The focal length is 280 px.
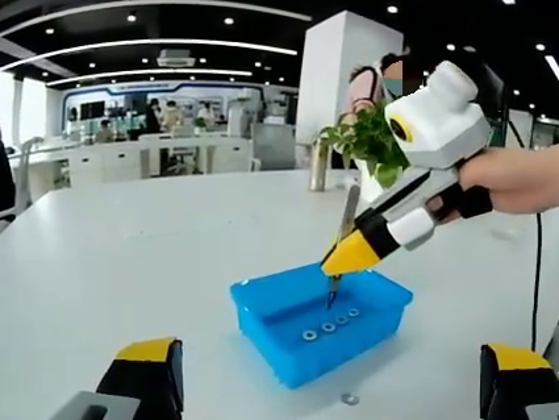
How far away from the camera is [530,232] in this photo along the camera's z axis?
0.586 meters

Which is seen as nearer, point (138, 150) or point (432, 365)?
point (432, 365)

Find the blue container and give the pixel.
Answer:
[292, 349]

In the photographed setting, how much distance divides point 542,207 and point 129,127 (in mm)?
5465

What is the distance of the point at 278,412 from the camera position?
0.640 feet

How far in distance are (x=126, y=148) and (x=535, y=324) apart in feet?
9.196

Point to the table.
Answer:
[95,277]

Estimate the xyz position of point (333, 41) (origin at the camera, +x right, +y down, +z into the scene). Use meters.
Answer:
(0.536, -1.952, 2.746)

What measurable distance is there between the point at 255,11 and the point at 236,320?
3.986 metres

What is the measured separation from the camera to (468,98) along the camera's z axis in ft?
0.537

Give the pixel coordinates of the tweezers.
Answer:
(334,287)

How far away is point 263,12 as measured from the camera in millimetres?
3138

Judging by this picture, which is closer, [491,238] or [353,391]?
[353,391]

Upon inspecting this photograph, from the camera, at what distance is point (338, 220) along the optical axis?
2.175 feet

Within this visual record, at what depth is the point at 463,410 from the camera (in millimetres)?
164

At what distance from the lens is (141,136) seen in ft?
14.741

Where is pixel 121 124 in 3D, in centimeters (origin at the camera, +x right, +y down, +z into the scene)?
(-299.7, -152.8, 438.6)

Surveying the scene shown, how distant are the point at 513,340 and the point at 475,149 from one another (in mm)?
267

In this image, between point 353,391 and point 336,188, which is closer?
point 353,391

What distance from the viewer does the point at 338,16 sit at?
2.609 metres
